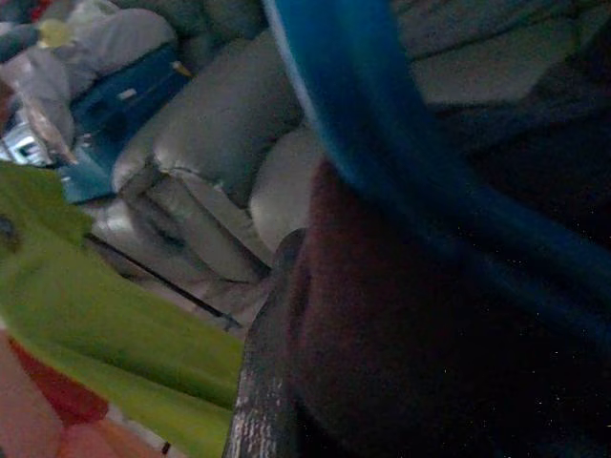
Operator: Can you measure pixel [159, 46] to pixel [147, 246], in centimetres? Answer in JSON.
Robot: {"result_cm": 60.8}
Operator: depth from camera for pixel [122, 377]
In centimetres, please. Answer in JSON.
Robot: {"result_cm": 43.2}
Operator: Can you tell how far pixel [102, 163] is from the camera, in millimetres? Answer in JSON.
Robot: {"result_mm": 990}
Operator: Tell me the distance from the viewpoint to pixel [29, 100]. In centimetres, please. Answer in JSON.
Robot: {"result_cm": 84.4}
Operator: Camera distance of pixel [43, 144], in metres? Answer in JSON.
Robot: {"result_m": 0.992}
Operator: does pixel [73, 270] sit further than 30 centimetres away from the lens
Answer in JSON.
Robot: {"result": true}
